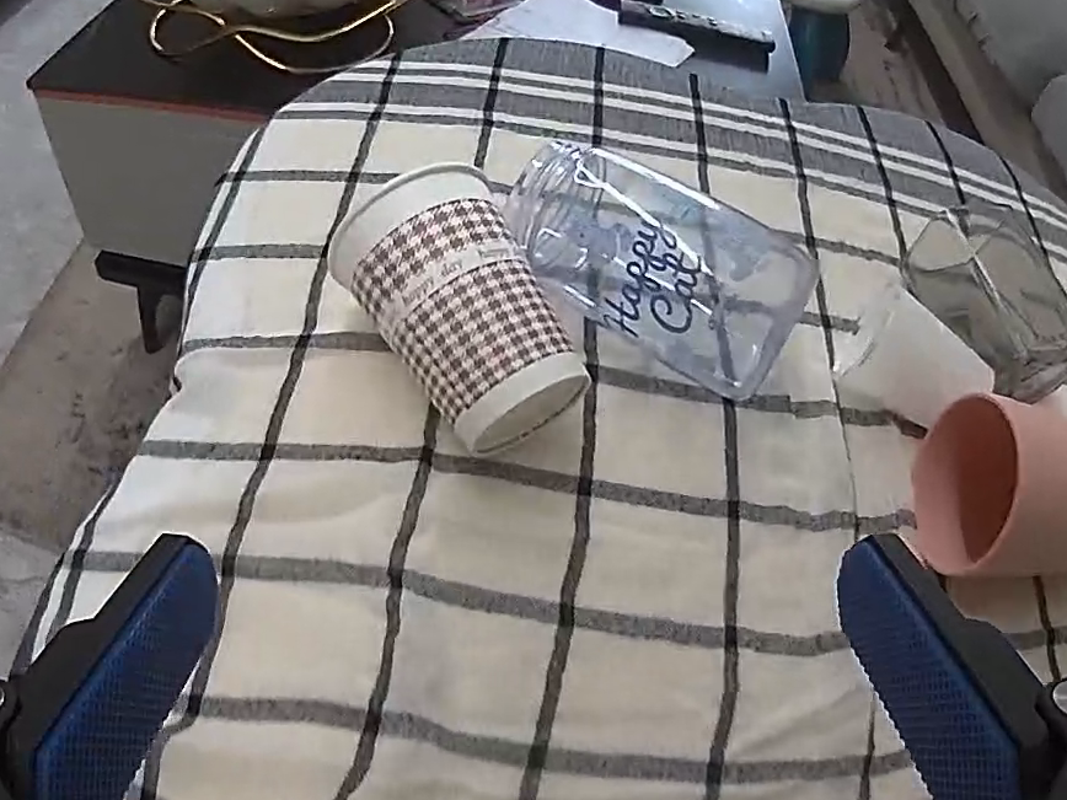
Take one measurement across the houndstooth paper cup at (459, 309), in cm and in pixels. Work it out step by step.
Real size ≈ 5.6 cm
Endpoints: (399, 357), (524, 259)
Size in the image = √((524 − 399)² + (357 − 259)²) = 159 px
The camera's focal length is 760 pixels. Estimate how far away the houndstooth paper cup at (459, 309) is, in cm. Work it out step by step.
Distance = focal length × real size / size in the image = 760 × 5.6 / 159 = 26.8 cm
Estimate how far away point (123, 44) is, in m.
0.59
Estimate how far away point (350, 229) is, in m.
0.27
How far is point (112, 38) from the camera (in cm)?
59.1
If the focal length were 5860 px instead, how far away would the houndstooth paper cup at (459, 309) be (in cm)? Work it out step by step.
Distance = focal length × real size / size in the image = 5860 × 5.6 / 159 = 206.4 cm
